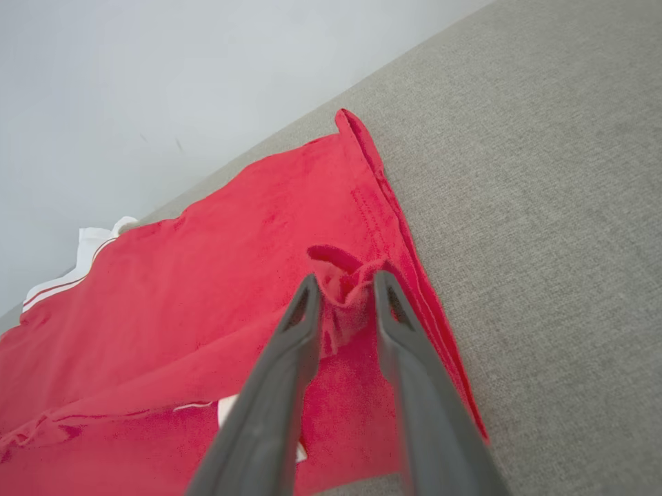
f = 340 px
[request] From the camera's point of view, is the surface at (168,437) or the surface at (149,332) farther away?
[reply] The surface at (149,332) sits farther back.
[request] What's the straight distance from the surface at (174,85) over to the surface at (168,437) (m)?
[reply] Straight line: 0.462 m.
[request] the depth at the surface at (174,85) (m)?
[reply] It's about 0.477 m away.
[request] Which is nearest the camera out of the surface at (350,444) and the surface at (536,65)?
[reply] The surface at (350,444) is in front.
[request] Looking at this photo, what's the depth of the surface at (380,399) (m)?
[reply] The depth is 0.131 m.
